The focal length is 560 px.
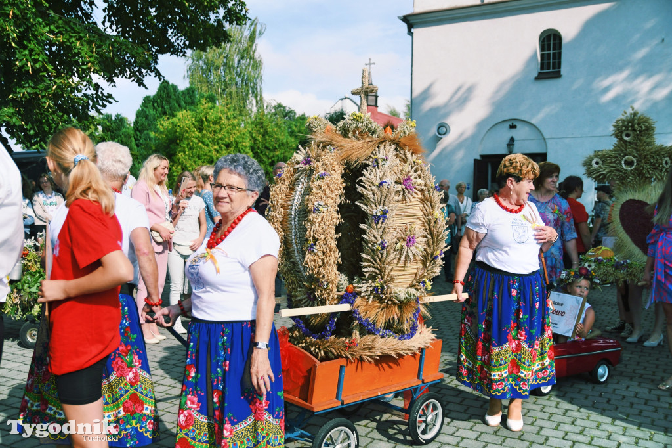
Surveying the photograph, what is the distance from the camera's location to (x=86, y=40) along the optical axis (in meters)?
11.6

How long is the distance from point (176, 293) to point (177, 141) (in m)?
29.6

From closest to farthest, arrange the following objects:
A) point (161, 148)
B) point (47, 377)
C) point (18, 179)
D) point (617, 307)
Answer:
point (18, 179), point (47, 377), point (617, 307), point (161, 148)

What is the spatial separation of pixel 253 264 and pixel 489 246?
2.36m

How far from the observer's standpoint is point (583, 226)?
7.25m

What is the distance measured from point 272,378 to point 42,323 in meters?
1.44

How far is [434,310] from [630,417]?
4.37 m

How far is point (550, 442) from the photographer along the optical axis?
4.14 meters

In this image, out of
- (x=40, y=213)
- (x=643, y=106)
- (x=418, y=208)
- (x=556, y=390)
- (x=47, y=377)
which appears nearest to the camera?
(x=47, y=377)

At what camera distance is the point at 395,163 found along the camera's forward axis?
3.85 metres

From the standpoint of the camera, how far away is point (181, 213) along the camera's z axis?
710 centimetres

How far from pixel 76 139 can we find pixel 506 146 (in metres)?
16.5

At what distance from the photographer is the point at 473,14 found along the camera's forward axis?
57.6ft

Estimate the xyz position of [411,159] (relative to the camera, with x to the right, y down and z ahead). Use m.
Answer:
(0.54, -0.46, 3.99)

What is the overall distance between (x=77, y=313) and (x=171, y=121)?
3373 cm

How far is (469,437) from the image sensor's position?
13.7 ft

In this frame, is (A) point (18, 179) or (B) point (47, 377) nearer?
(A) point (18, 179)

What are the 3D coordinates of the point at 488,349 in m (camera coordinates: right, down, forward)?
(1.21, 0.99, 4.39)

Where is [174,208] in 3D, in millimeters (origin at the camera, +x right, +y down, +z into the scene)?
(-2074, -198, 7125)

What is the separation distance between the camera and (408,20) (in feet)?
61.4

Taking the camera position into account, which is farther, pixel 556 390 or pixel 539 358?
pixel 556 390

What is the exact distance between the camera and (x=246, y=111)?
3972 cm

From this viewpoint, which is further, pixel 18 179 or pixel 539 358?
pixel 539 358
